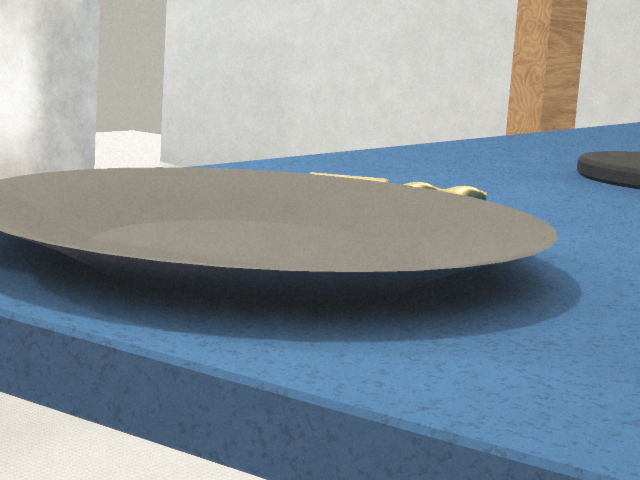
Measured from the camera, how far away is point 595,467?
1.053 ft

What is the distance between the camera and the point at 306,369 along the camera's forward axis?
39.1 cm

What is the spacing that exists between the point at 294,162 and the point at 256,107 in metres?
4.208

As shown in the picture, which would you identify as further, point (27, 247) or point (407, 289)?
point (27, 247)

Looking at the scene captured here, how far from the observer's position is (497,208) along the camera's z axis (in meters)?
0.601

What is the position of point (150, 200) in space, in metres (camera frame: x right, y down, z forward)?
(-0.083, -0.019, 0.624)

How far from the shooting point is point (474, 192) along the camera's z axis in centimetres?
74.9

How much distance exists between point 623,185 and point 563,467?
1.931ft

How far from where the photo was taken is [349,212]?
2.075ft

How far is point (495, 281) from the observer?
539 millimetres

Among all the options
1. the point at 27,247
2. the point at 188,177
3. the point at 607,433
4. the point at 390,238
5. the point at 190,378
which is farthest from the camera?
the point at 188,177

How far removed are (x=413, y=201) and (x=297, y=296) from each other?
0.172 meters

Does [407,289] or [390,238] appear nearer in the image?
[407,289]

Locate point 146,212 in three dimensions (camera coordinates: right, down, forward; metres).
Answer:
(-0.084, -0.013, 0.610)

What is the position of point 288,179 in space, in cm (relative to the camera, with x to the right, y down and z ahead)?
(-1.7, -3.2, 66.5)

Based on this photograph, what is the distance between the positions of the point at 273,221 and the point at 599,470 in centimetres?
32.7

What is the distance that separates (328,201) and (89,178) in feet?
0.394

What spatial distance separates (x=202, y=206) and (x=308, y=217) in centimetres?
5.3

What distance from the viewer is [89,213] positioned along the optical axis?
587 mm

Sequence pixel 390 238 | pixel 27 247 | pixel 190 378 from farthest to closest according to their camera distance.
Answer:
pixel 390 238 > pixel 27 247 > pixel 190 378

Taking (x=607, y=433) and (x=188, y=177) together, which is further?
(x=188, y=177)

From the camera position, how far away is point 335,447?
361 millimetres

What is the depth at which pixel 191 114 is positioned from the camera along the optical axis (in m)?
5.468
